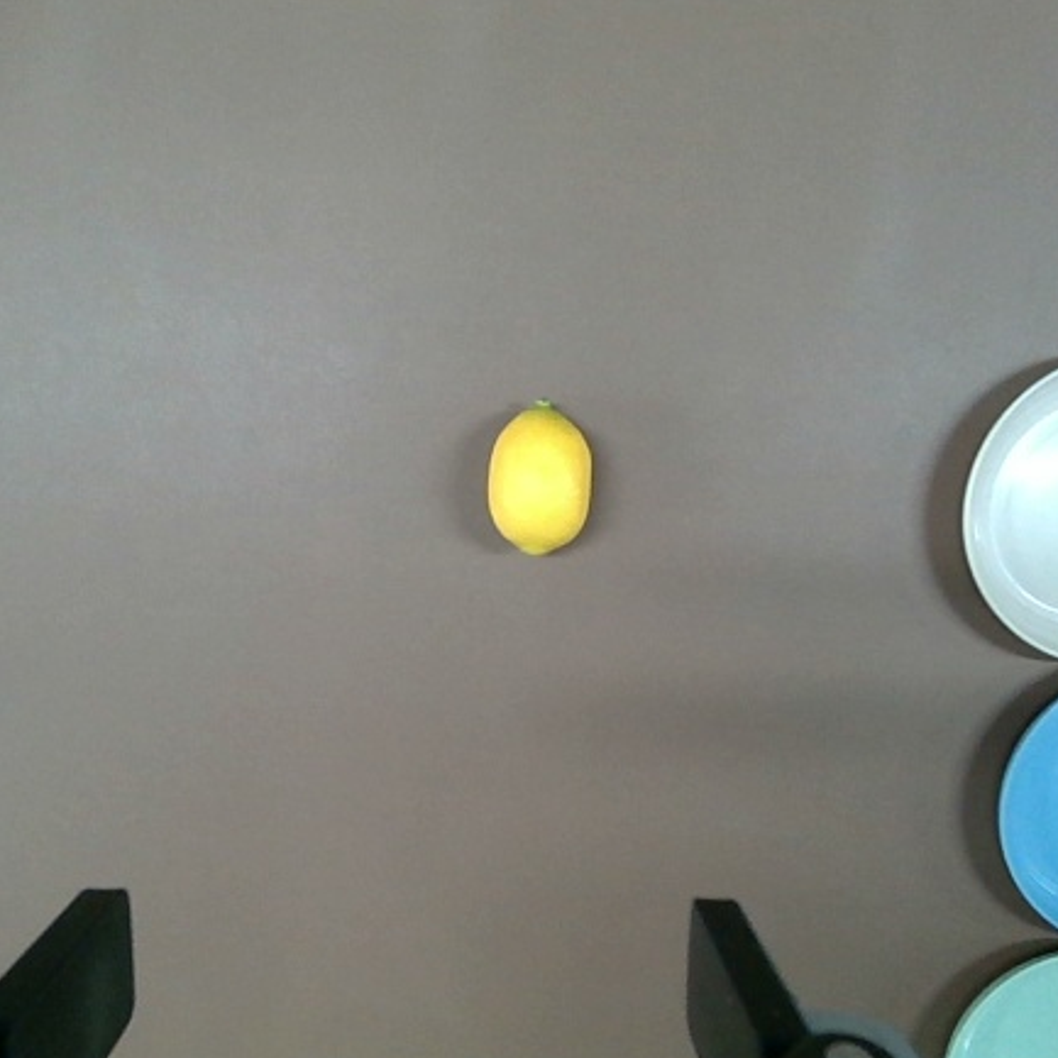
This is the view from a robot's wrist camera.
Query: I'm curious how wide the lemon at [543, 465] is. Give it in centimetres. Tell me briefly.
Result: The lemon at [543, 465] is approximately 6 centimetres in width.
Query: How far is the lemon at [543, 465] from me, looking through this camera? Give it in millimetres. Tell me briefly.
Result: The camera is separated from the lemon at [543, 465] by 552 millimetres.
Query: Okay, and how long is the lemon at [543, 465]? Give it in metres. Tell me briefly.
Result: Measured end to end, the lemon at [543, 465] is approximately 0.09 metres.
